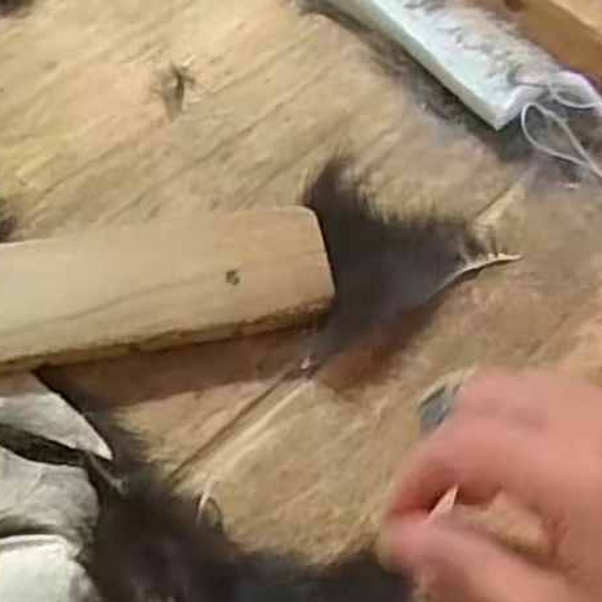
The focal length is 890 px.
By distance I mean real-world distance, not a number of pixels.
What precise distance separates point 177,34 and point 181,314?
0.496ft

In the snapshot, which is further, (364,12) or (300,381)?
(364,12)

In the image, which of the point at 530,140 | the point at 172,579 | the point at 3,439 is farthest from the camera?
the point at 530,140

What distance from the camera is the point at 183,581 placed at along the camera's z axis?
0.264 m

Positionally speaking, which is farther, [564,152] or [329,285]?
[564,152]

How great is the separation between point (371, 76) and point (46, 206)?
0.151m

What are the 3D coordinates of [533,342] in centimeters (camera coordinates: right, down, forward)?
(8.8, 1.6, 33.4)

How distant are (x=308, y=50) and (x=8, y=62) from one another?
13.2cm

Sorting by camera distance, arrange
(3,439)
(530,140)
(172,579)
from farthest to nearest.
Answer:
1. (530,140)
2. (3,439)
3. (172,579)

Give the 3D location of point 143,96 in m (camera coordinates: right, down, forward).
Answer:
(-0.068, -0.088, 0.382)

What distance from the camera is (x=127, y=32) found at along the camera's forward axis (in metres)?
0.401

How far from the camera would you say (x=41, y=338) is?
30.8 cm

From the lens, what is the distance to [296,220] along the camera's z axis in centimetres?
33.7

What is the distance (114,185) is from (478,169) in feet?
0.500

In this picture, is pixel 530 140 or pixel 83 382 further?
pixel 530 140

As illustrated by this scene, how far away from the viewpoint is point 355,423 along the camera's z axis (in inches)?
12.57

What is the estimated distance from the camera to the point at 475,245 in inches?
13.80

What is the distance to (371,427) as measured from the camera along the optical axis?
1.045ft

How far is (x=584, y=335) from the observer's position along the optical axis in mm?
339

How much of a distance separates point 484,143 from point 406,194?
0.046 m

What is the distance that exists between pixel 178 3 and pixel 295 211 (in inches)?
5.45

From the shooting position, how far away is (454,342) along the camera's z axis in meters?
0.335

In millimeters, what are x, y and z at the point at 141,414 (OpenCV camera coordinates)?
(-56, 39, 319)
